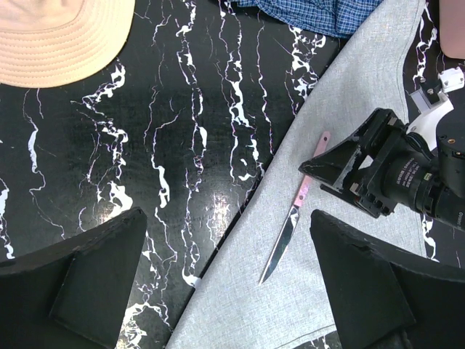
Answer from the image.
How far is the cloth at (x=231, y=313) from the end effector fingertips in cm?

28.2 cm

By how much, and which way, is the knife off to the side of the gripper in cm?

right by 6.6 cm

Does the TCP fall short of the knife after 18 cm along its heading? (Y/N)

N

